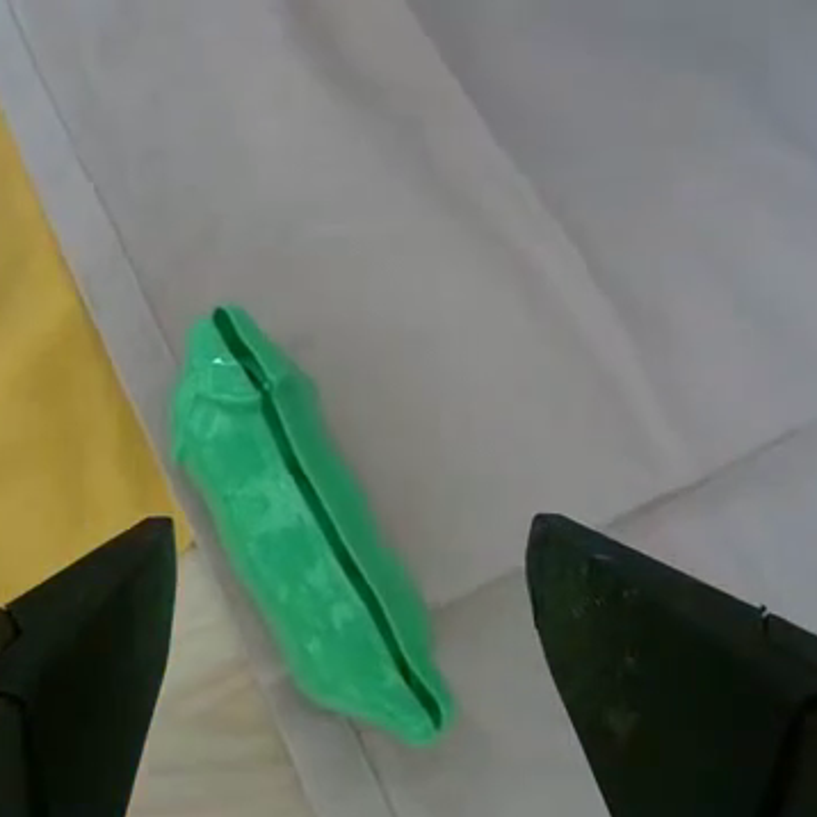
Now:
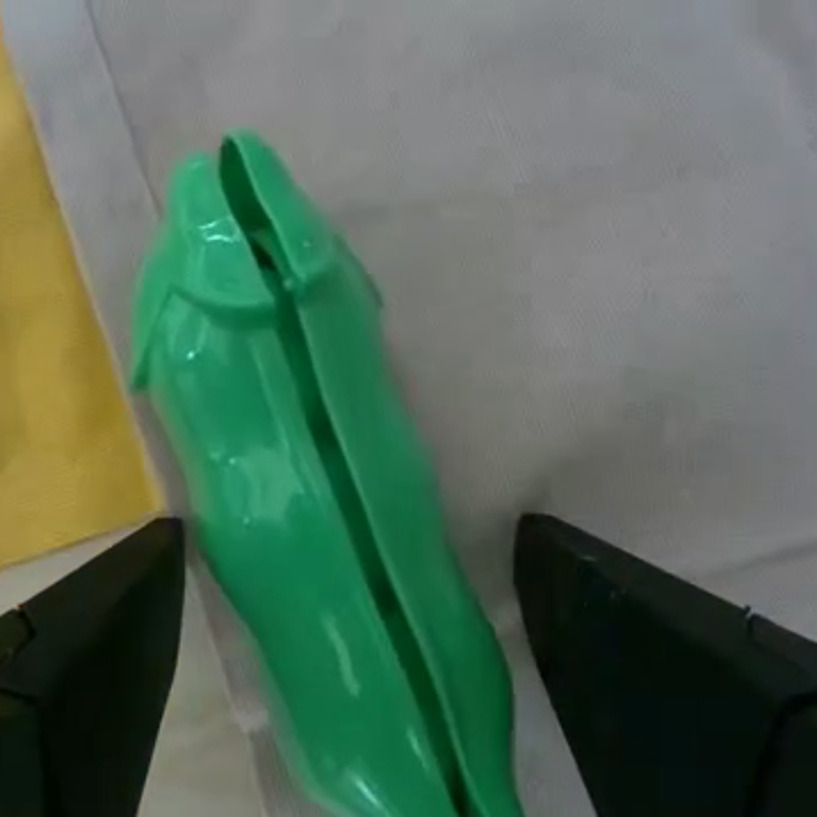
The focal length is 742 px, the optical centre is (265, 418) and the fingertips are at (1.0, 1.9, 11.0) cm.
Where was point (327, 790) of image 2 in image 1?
[329, 693]
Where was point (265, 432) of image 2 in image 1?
[261, 476]
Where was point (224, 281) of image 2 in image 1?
[228, 388]
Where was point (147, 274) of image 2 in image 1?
[171, 393]
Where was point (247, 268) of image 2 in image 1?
[241, 379]
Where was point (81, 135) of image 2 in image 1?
[117, 311]
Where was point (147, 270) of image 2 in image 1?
[171, 391]
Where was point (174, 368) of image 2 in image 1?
[199, 445]
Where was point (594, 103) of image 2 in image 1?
[439, 268]
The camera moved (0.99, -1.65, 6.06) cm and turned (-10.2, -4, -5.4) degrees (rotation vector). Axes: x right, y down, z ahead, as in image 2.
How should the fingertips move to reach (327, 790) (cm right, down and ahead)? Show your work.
Match in image 1: (329, 693)
Lens distortion: small
Corrected for the turn = (329, 693) rotated by (10.2, 4, 5.4) degrees = (358, 559)
Shift in y = 559 - 790 = -231 px
Pixels from centre = 559 - 418 = 141 px
Depth = (focal length * move down - pixels from centre * move ahead) / shift = (742 * (-1.65) - 141 * 6.06) / (-231) = (-1224.3 - 854.46) / (-231) = -2078.76 / (-231) = 9.0 cm
Right of the camera = (x - centre x) * depth / focal length = (327 - 265) * 9.0 / 742 = 0.8 cm
Down from the camera = (y - centre y) * depth / focal length = (790 - 418) * 9.0 / 742 = 4.5 cm
Offset = (right, down, depth) - fingertips = (0.8, 4.5, 9.0) - (1.0, 1.9, 11.0) = (-0.2, 2.6, -2.0) cm
Between the fingers? maybe
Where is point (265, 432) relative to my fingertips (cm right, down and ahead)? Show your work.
Match in image 1: (261, 476)
Lens distortion: small
Corrected for the turn = (261, 476) rotated by (10.2, 4, 5.4) degrees = (314, 345)
Shift in y = 345 - 432 = -87 px
Pixels from centre = 345 - 418 = -73 px
Depth = (focal length * move down - pixels from centre * move ahead) / shift = (742 * (-1.65) - (-73) * 6.06) / (-87) = (-1224.3 - (-442.38)) / (-87) = -781.92 / (-87) = 9.0 cm
Right of the camera = (x - centre x) * depth / focal length = (265 - 265) * 9.0 / 742 = 0.0 cm
Down from the camera = (y - centre y) * depth / focal length = (432 - 418) * 9.0 / 742 = 0.2 cm
Offset = (right, down, depth) - fingertips = (0.0, 0.2, 9.0) - (1.0, 1.9, 11.0) = (-1.0, -1.7, -2.0) cm
Between the fingers? no
